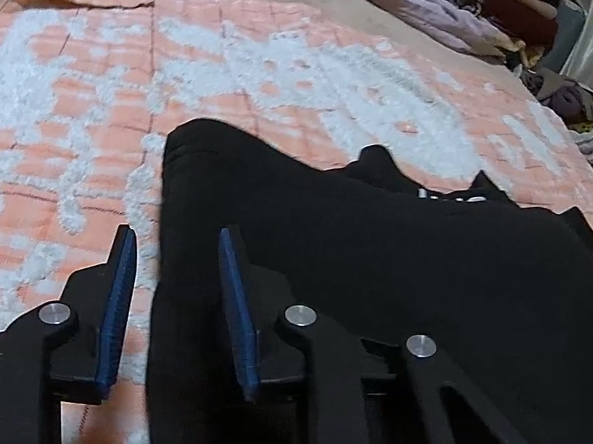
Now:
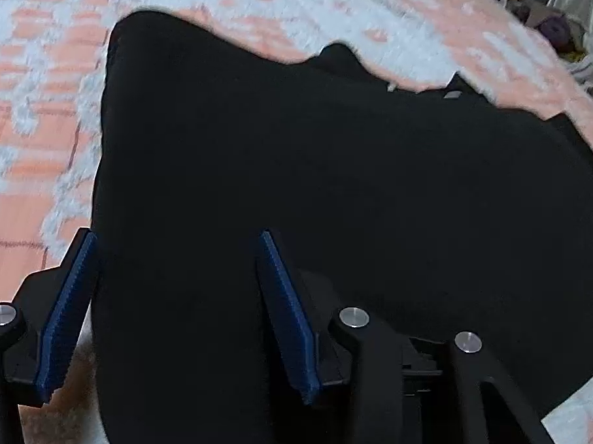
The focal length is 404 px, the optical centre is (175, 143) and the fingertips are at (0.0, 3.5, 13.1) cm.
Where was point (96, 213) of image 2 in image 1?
[155, 332]
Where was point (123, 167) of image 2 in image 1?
[185, 292]
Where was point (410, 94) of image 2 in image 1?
[440, 197]
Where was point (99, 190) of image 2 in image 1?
[158, 311]
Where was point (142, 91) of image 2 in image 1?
[204, 211]
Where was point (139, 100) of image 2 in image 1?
[197, 220]
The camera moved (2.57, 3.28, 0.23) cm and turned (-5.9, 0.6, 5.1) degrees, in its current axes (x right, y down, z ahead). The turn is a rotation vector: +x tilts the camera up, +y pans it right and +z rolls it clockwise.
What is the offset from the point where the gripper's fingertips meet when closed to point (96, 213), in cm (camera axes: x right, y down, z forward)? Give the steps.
Same point in image 1: (155, 332)
Lens distortion: too large to triangulate
Estimated depth ≈ 14.2 cm
Right of the camera = (x - centre x) × depth / focal length = (96 - 175) × 14.2 / 404 = -2.8 cm
Down from the camera = (y - centre y) × depth / focal length = (213 - 143) × 14.2 / 404 = 2.5 cm
Offset = (right, down, depth) - fingertips = (-2.8, 2.5, 14.2) - (0.0, 3.5, 13.1) = (-2.8, -1.0, 1.1) cm
Is that point where the fingertips would close? maybe
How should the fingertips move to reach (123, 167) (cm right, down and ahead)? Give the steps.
Same point in image 1: (185, 292)
Lens distortion: too large to triangulate
Estimated depth ≈ 15.0 cm
Right of the camera = (x - centre x) × depth / focal length = (123 - 175) × 15.0 / 404 = -1.9 cm
Down from the camera = (y - centre y) × depth / focal length = (167 - 143) × 15.0 / 404 = 0.9 cm
Offset = (right, down, depth) - fingertips = (-1.9, 0.9, 15.0) - (0.0, 3.5, 13.1) = (-1.9, -2.6, 1.9) cm
Is that point where the fingertips would close? no
